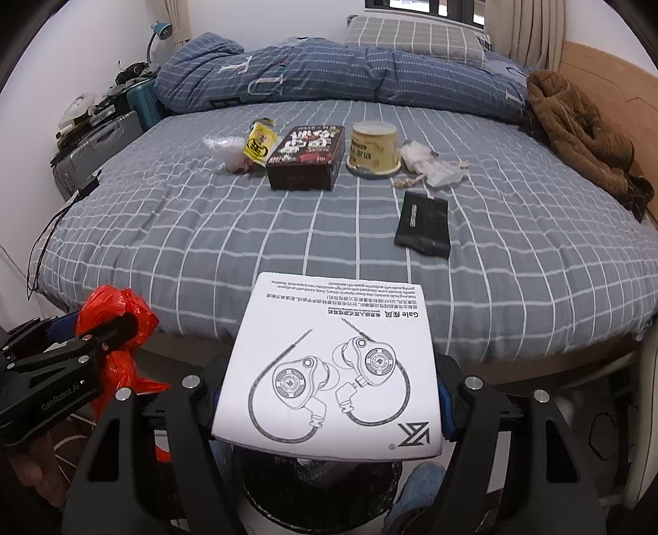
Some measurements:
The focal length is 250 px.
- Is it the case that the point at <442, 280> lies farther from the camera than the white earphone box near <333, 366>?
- Yep.
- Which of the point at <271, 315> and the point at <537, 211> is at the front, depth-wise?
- The point at <271, 315>, I think.
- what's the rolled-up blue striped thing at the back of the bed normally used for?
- keeping warm in bed
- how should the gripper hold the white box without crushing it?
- gently, by its two sides
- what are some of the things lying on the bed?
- pillow, blue quilt, brown fuzzy fabric, dark red box, paper tub, black packet, plastic bags
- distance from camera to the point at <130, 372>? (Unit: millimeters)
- Depth: 98 mm.
